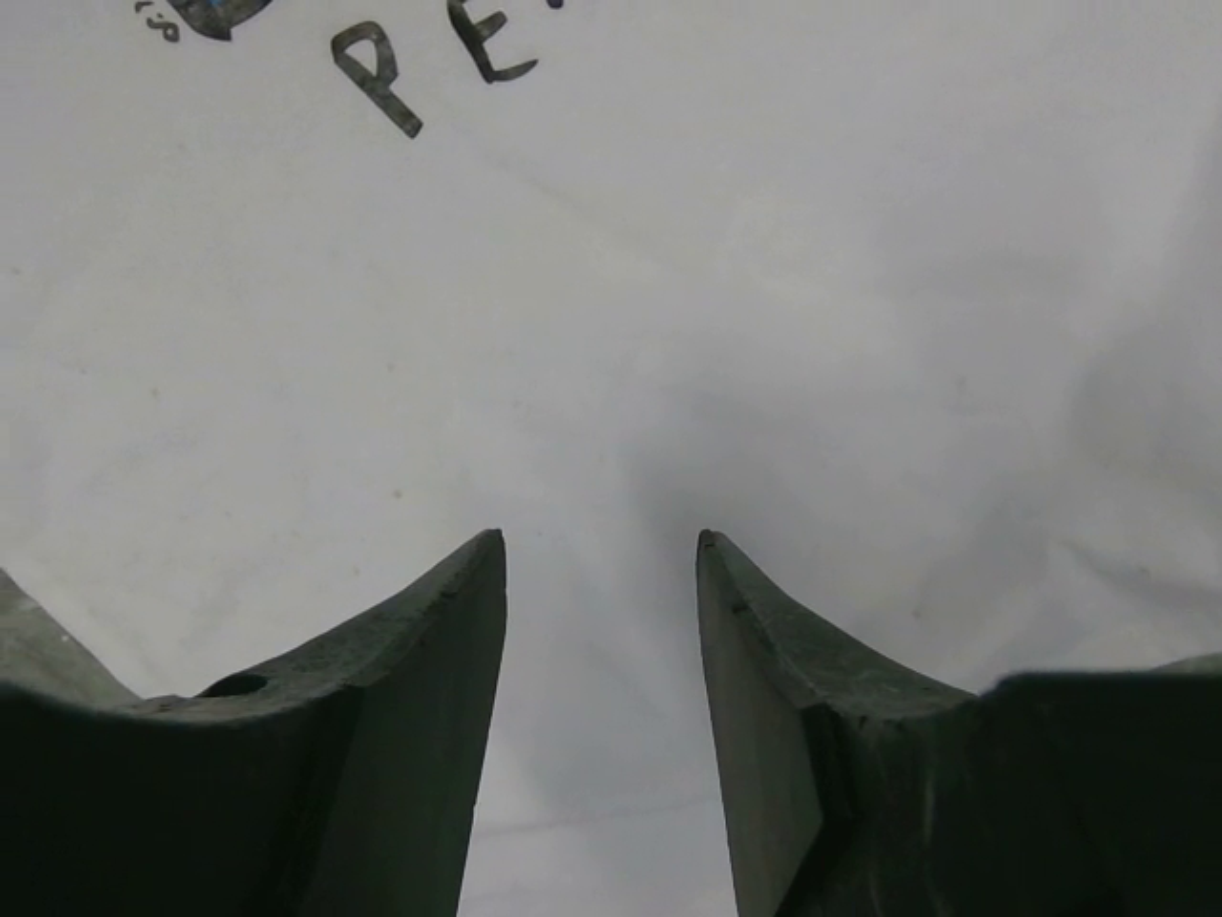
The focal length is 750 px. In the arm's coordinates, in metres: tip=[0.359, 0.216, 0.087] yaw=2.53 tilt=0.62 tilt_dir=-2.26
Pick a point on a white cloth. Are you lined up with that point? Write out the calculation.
White cloth: pixel (837, 285)
Going straight down, the gripper lands at: (597, 454)
Error right in the image ≈ 0.067 m
Error up in the image ≈ 0.047 m
Image right, in the arm's axes = (cos(yaw), sin(yaw)) = (cos(2.53), sin(2.53)) = (-0.819, 0.574)
Image up, in the arm's axes = (-sin(yaw), cos(yaw)) = (-0.574, -0.819)
Move = error right × image right + error up × image up = 0.067 × (-0.819, 0.574) + 0.047 × (-0.574, -0.819) = (-0.082, 0.000) m
Target = tip + move = (0.359, 0.216) + (-0.082, 0.000) = (0.277, 0.216) m
Length of the move = √((-0.082)² + 0.000²) = 0.082 m
Lined up (within 0.02 m)? 0.082 ≥ 0.02, so no
